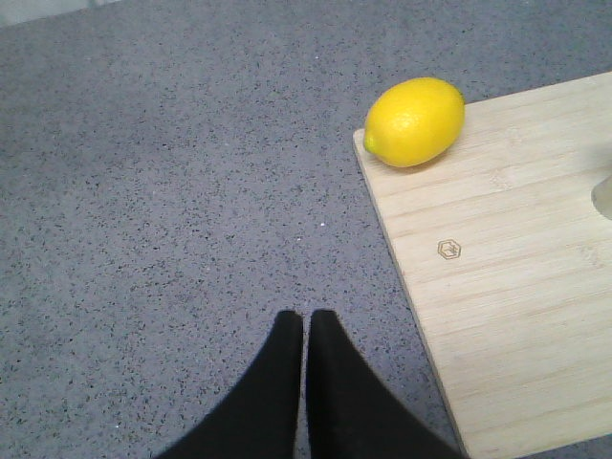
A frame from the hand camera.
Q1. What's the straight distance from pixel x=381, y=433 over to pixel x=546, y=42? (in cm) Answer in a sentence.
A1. The actual distance between pixel x=381, y=433 and pixel x=546, y=42 is close to 53.3 cm.

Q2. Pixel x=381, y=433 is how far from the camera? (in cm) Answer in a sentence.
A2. Pixel x=381, y=433 sits 6.7 cm from the camera.

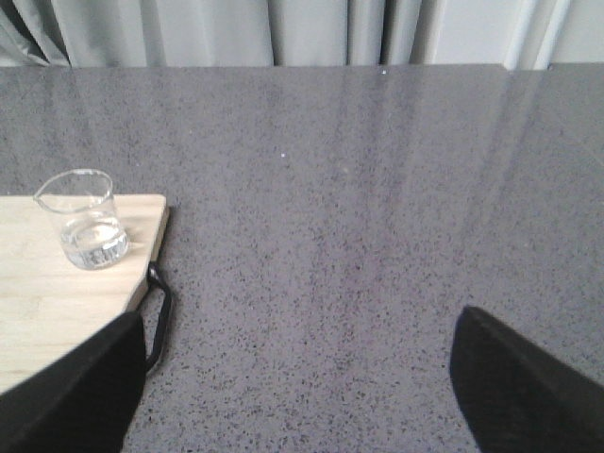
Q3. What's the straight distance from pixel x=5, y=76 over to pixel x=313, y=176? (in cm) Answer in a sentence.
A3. The actual distance between pixel x=5, y=76 and pixel x=313, y=176 is close to 48.2 cm.

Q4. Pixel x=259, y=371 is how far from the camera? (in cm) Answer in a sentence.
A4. Pixel x=259, y=371 sits 30.7 cm from the camera.

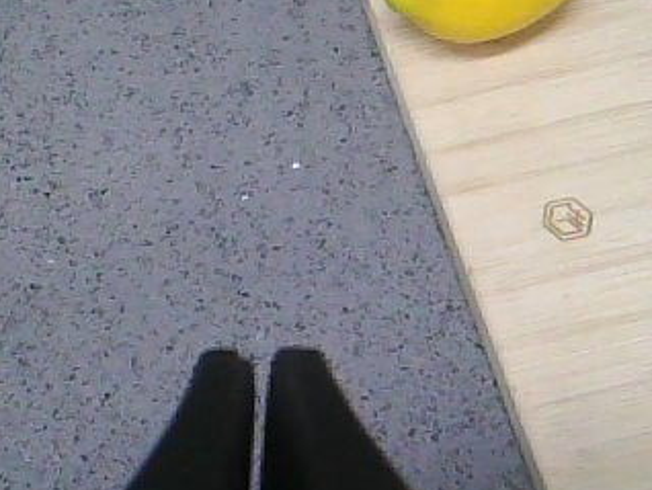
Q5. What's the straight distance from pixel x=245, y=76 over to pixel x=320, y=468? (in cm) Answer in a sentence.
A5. The actual distance between pixel x=245, y=76 and pixel x=320, y=468 is close to 35.1 cm.

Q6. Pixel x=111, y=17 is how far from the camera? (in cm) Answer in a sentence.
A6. Pixel x=111, y=17 sits 44.5 cm from the camera.

